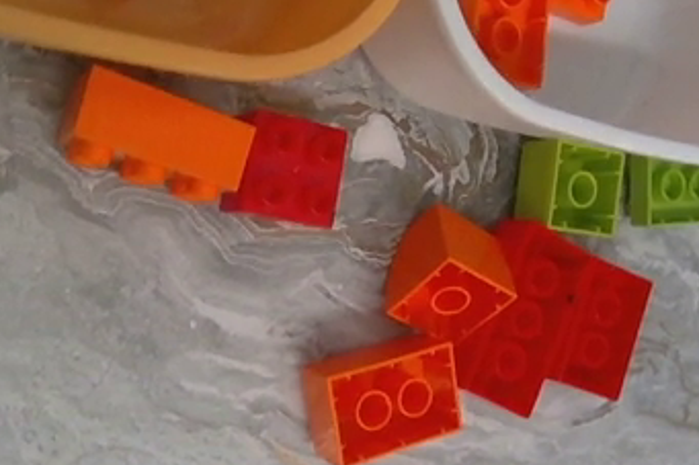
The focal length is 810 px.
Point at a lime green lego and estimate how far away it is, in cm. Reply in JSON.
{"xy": [570, 185], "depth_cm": 28.5}
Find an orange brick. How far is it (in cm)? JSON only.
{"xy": [124, 123], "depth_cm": 21.1}
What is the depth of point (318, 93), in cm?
26.7
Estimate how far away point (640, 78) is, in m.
0.317
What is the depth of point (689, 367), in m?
0.347
